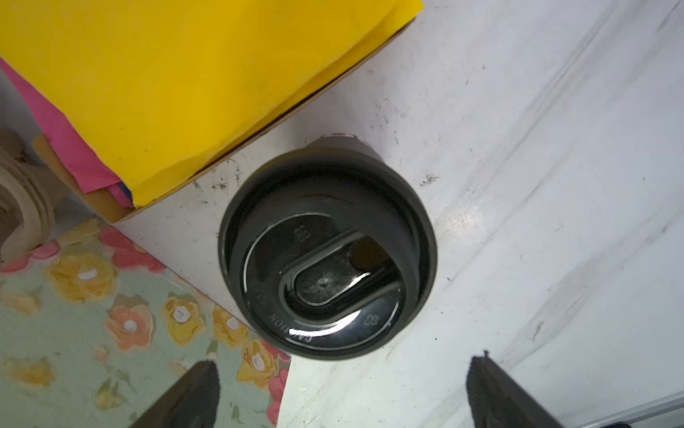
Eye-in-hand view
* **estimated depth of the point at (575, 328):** 11 in
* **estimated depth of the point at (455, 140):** 8 in
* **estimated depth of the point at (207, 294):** 11 in
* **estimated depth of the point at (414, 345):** 11 in
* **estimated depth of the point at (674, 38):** 7 in
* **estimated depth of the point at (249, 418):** 9 in
